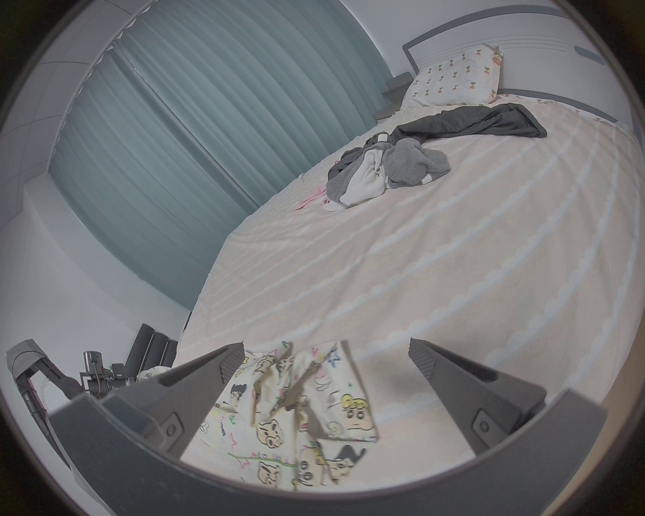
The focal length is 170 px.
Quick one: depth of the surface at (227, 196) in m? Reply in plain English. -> In this image, the depth of the surface at (227, 196) is roughly 1.3 metres.
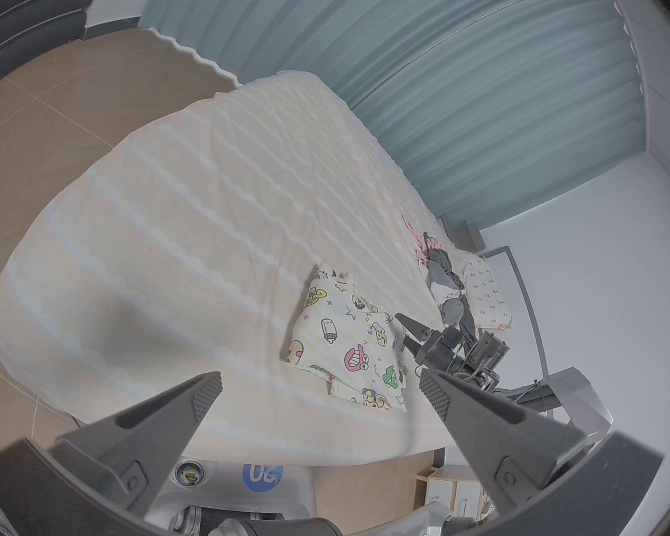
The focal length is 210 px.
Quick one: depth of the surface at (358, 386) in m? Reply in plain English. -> In this image, the depth of the surface at (358, 386) is roughly 0.3 metres.
